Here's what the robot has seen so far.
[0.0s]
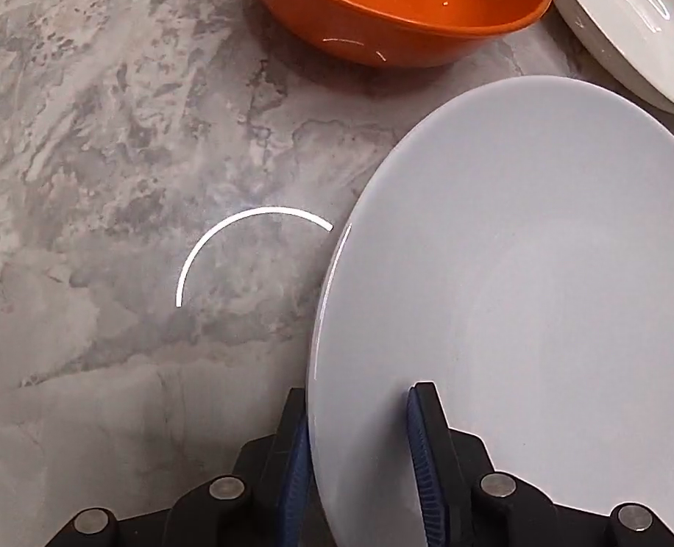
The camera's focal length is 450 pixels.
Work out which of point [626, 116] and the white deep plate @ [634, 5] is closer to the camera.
Point [626, 116] is in front.
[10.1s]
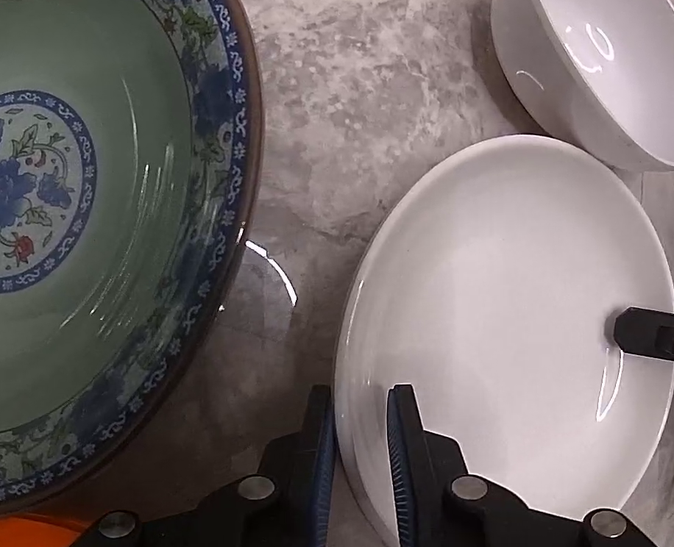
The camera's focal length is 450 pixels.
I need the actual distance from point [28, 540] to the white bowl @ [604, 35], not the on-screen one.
Just about 306mm.
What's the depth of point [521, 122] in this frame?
The camera is 156mm from point [521, 122].
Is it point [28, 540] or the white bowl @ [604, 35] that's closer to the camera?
Point [28, 540] is in front.
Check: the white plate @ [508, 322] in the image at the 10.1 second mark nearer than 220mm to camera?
yep
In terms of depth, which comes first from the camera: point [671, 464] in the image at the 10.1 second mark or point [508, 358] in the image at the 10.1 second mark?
It looks like point [508, 358] in the image at the 10.1 second mark is nearer.
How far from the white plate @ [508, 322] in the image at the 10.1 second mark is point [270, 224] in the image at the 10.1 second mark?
Straight line: 86mm.
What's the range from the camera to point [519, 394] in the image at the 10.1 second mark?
Roughly 146mm from the viewpoint.
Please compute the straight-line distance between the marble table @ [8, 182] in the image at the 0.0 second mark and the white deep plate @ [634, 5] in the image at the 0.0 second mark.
344mm or so.
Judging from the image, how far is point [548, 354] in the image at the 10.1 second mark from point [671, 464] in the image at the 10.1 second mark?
Around 124mm, point to point.
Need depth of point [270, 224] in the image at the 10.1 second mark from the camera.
It's about 121mm away.
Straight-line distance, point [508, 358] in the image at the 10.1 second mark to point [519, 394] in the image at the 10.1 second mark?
~14mm
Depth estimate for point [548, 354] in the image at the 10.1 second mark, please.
151mm from the camera.
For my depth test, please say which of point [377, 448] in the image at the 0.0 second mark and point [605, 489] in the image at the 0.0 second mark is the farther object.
The farther one is point [605, 489] in the image at the 0.0 second mark.
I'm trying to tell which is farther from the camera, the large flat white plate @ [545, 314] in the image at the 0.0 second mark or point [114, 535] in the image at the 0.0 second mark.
the large flat white plate @ [545, 314] in the image at the 0.0 second mark
